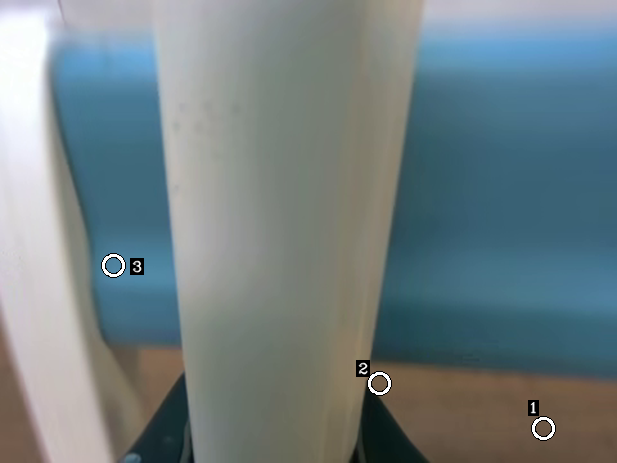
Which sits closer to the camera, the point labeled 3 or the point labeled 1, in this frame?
the point labeled 3
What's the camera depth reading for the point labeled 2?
approx. 327 millimeters
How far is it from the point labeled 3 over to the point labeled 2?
approx. 278 millimeters
